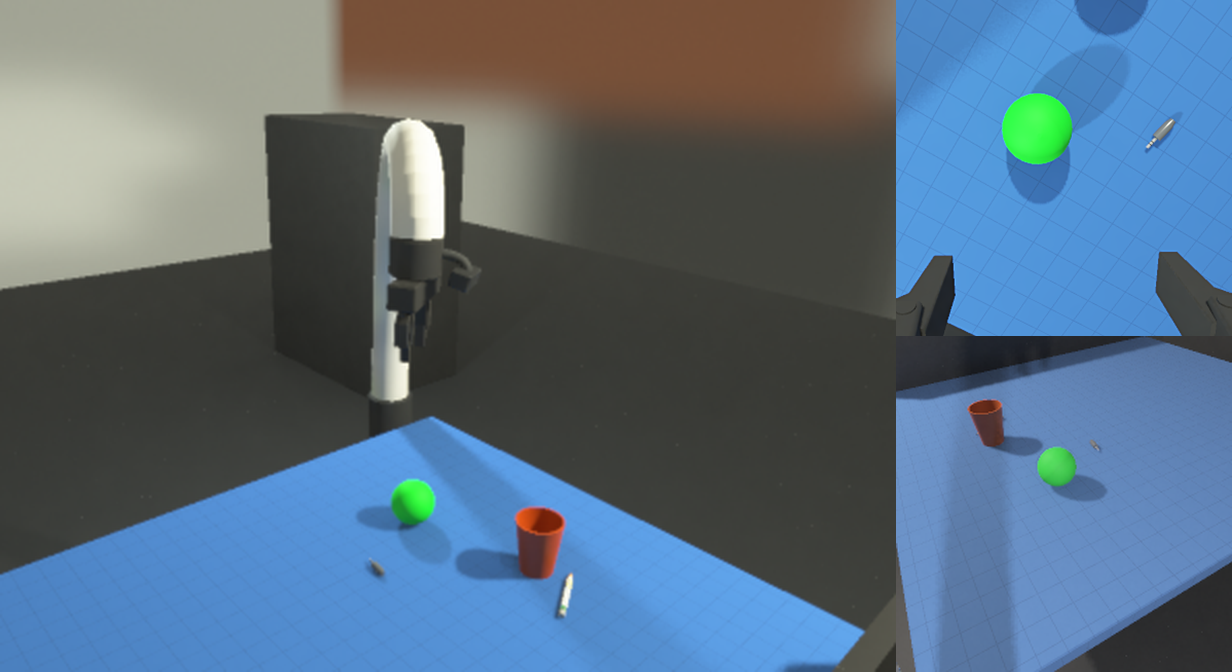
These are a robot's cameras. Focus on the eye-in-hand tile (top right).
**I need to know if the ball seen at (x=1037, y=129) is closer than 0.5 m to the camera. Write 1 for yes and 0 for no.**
1

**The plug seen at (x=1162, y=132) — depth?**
Looking through the camera, the plug seen at (x=1162, y=132) is about 0.384 m away.

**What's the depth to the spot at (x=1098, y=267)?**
By my estimate, the spot at (x=1098, y=267) is 0.431 m from the camera.

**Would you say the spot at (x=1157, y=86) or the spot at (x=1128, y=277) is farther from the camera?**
Of the two, the spot at (x=1157, y=86) and the spot at (x=1128, y=277), the farther is the spot at (x=1128, y=277).

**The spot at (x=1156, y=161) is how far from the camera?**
The distance between the lens and the spot at (x=1156, y=161) is 0.403 m.

